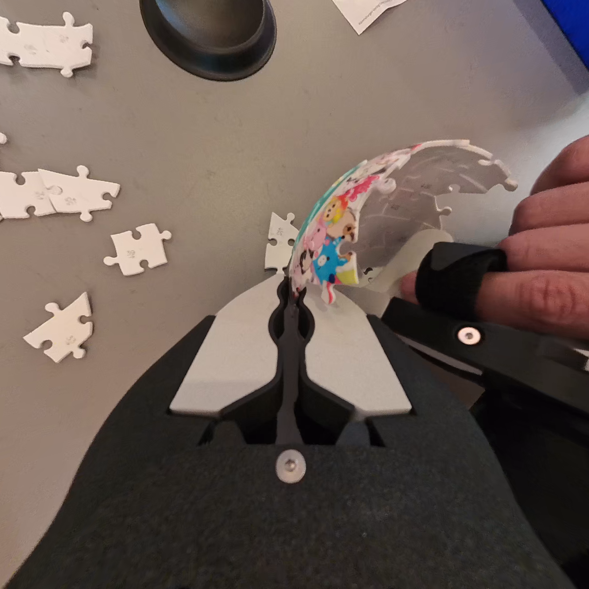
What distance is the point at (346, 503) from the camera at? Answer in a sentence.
The distance from the camera to the point at (346, 503) is 4.4 centimetres.
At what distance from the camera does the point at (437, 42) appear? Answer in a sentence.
From the viewpoint of this photo, the point at (437, 42) is 21.8 centimetres away.
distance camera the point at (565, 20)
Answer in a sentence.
The distance from the camera to the point at (565, 20) is 24.5 centimetres.
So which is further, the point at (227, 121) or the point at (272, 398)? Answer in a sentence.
Of the point at (227, 121) and the point at (272, 398), the more remote from the camera is the point at (227, 121).
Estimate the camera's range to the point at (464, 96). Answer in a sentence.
From the lens, the point at (464, 96) is about 22.3 centimetres away.
